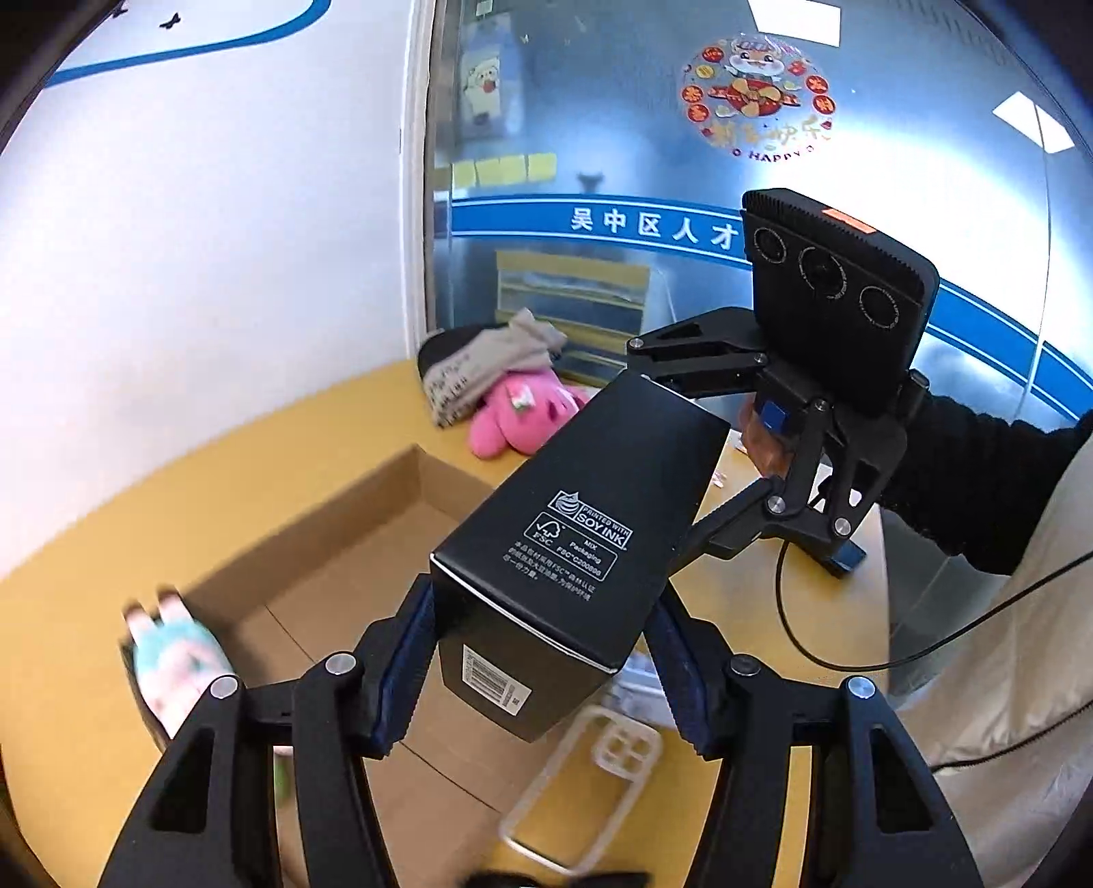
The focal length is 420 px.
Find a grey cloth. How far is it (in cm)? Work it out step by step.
Location: (457, 380)
Endpoints: (428, 401), (554, 327)
Apparent span = sqrt((554 - 428)**2 + (401 - 327)**2) = 146 px
True span ~ 27.6 cm
Distance from the camera = focal length * true span / apparent span = 420 * 27.6 / 146 = 79.4 cm
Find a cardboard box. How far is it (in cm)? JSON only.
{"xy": [301, 596], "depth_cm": 40.2}
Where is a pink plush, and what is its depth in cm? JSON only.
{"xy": [525, 408], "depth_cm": 63.0}
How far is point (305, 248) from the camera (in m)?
0.717
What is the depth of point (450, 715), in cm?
31.4
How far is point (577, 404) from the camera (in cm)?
69.2
